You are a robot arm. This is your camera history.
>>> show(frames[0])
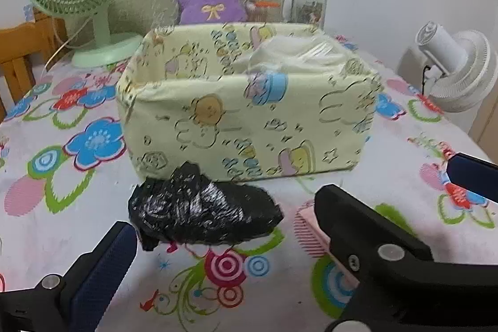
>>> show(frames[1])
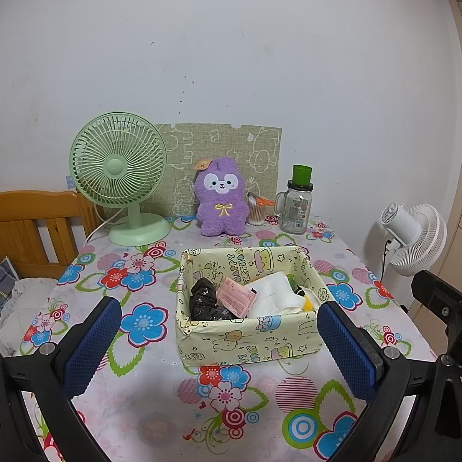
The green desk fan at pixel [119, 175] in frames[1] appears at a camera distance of 44.4 cm.
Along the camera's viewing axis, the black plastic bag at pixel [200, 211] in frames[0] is 17.4 cm out.
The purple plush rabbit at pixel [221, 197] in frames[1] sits 60.5 cm from the camera.
